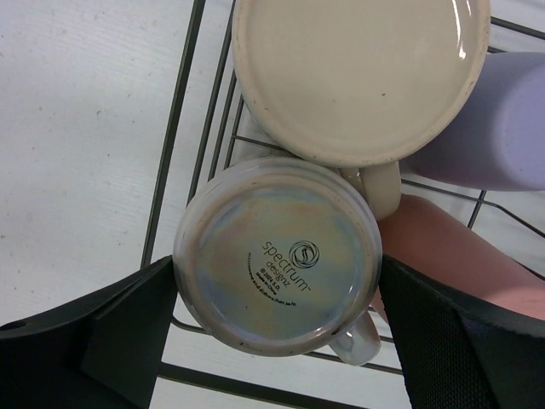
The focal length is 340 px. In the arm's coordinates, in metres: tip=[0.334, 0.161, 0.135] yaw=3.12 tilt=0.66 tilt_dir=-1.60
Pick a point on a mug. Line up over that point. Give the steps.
Mug: pixel (278, 250)
Spot straight below the gripper: (276, 250)
Offset right in the picture ~ 0.001 m
Offset up in the picture ~ 0.006 m
Picture right, in the arm's axes = (cos(yaw), sin(yaw)) = (cos(3.12), sin(3.12)) = (-1.000, 0.022)
Picture up, in the arm's axes = (-sin(yaw), cos(yaw)) = (-0.022, -1.000)
Move = offset right * picture right + offset up * picture up = 0.001 * (-1.000, 0.022) + 0.006 * (-0.022, -1.000) = (-0.001, -0.006) m
Goal = tip + move = (0.334, 0.161) + (-0.001, -0.006) = (0.333, 0.155) m
Length of the move = sqrt((-0.001)**2 + (-0.006)**2) = 0.006 m
Lined up to begin with (within 0.02 m)? 0.006 < 0.02, so yes
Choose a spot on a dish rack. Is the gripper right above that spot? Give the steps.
Dish rack: pixel (230, 135)
Spot straight below the gripper: (276, 250)
Offset right in the picture ~ -0.035 m
Offset up in the picture ~ 0.048 m
Picture right, in the arm's axes = (cos(yaw), sin(yaw)) = (cos(3.12), sin(3.12)) = (-1.000, 0.022)
Picture up, in the arm's axes = (-sin(yaw), cos(yaw)) = (-0.022, -1.000)
Move = offset right * picture right + offset up * picture up = -0.035 * (-1.000, 0.022) + 0.048 * (-0.022, -1.000) = (0.034, -0.049) m
Goal = tip + move = (0.334, 0.161) + (0.034, -0.049) = (0.368, 0.112) m
Length of the move = sqrt(0.034**2 + (-0.049)**2) = 0.060 m
Lined up (within 0.02 m)? 0.060 >= 0.02, so no
